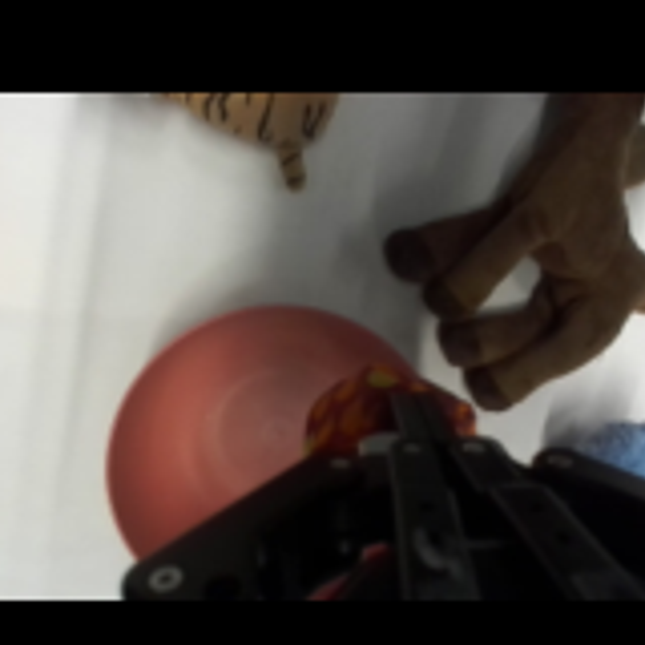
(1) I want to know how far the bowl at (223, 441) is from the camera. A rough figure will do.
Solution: It's roughly 12 inches from the lens.
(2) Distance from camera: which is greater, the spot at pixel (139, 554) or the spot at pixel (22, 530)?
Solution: I'd go with the spot at pixel (22, 530).
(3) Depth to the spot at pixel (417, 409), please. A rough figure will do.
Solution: 5 inches or so.
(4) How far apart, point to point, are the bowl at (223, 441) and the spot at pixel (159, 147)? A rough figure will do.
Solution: That's roughly 7 inches.
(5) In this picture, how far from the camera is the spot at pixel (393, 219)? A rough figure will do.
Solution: The spot at pixel (393, 219) sits about 12 inches away.
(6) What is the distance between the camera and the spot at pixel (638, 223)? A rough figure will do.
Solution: The camera is 12 inches from the spot at pixel (638, 223).
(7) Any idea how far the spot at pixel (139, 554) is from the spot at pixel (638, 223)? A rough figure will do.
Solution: ~14 inches
